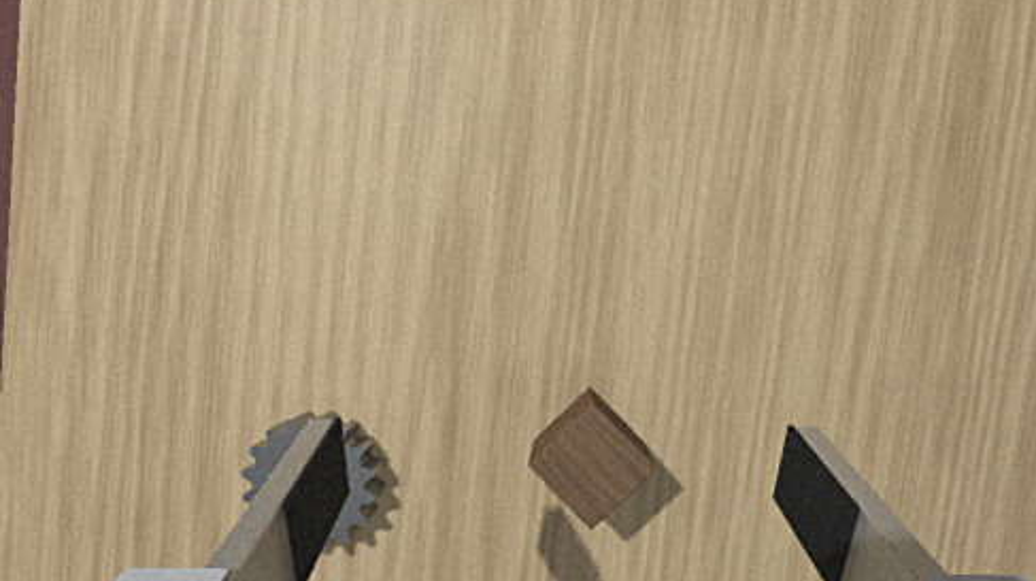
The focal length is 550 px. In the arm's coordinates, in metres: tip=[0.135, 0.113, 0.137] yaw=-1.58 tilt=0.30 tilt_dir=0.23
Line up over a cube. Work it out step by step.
Cube: pixel (590, 458)
Where the gripper would land: (566, 382)
Error right in the image: about 0.009 m
Error up in the image: about -0.022 m
Image right, in the arm's axes = (cos(yaw), sin(yaw)) = (cos(-1.58), sin(-1.58)) = (-0.009, -1.000)
Image up, in the arm's axes = (-sin(yaw), cos(yaw)) = (1.000, -0.009)
Move = error right * image right + error up * image up = 0.009 * (-0.009, -1.000) + (-0.022) * (1.000, -0.009) = (-0.022, -0.009) m
New position = tip + move = (0.135, 0.113) + (-0.022, -0.009) = (0.113, 0.104) m
Distance to move = sqrt((-0.022)^2 + (-0.009)^2) = 0.024 m
Lined up already (within 0.02 m)? 0.024 >= 0.02, so no
